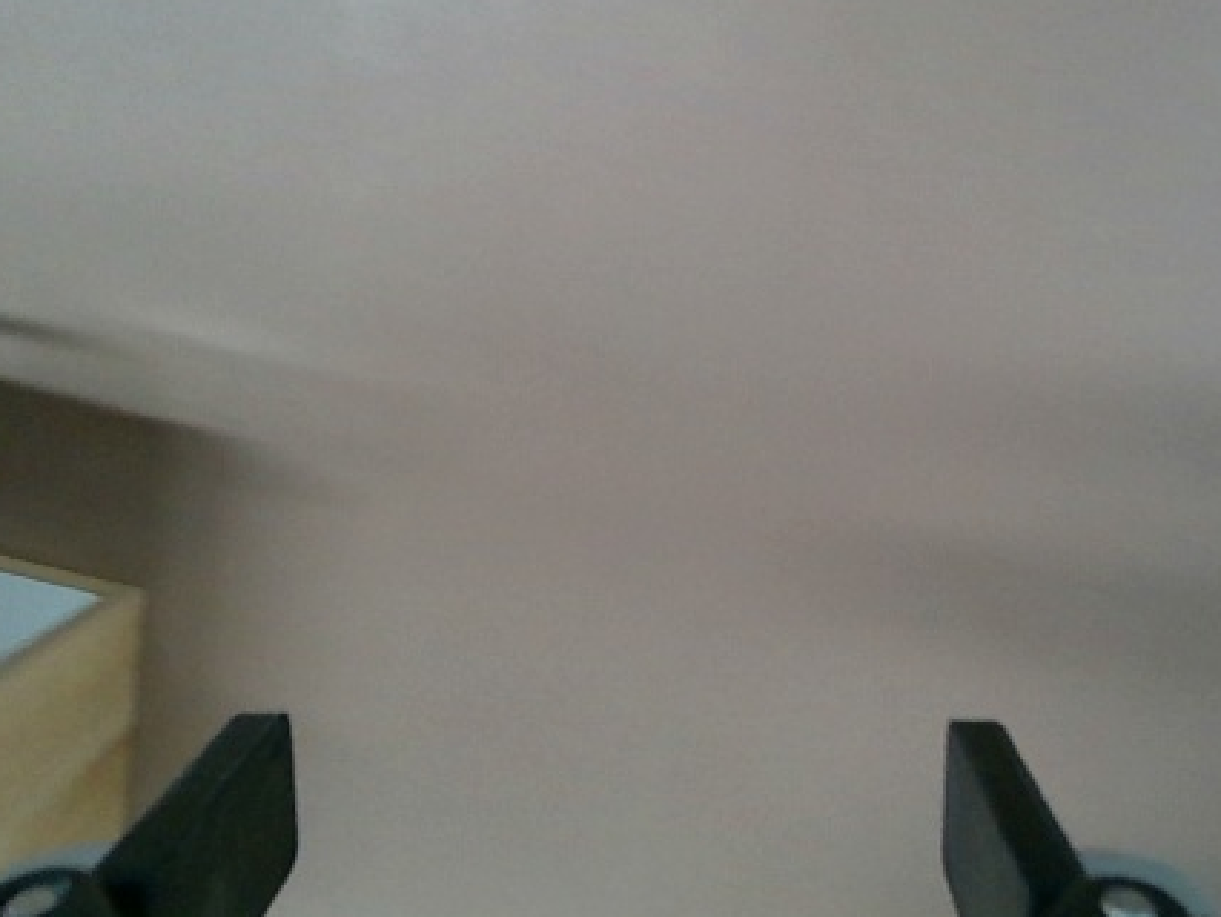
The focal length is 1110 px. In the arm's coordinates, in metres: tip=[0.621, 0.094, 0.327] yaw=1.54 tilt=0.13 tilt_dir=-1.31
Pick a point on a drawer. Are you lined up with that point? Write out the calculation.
Drawer: at (32, 714)
Spot straight below the gripper: (764, 363)
Offset right in the picture ≈ -0.311 m
Offset up in the picture ≈ -0.144 m
Picture right, in the arm's axes = (cos(yaw), sin(yaw)) = (cos(1.54), sin(1.54)) = (0.031, 1.000)
Picture up, in the arm's axes = (-sin(yaw), cos(yaw)) = (-1.000, 0.031)
Move = offset right × picture right + offset up × picture up = -0.311 × (0.031, 1.000) + (-0.144) × (-1.000, 0.031) = (0.134, -0.315) m
Goal = tip + move = (0.621, 0.094) + (0.134, -0.315) = (0.755, -0.221) m
Distance to move = √(0.134² + (-0.315)²) = 0.342 m
Lined up (within 0.02 m)? 0.342 ≥ 0.02, so no
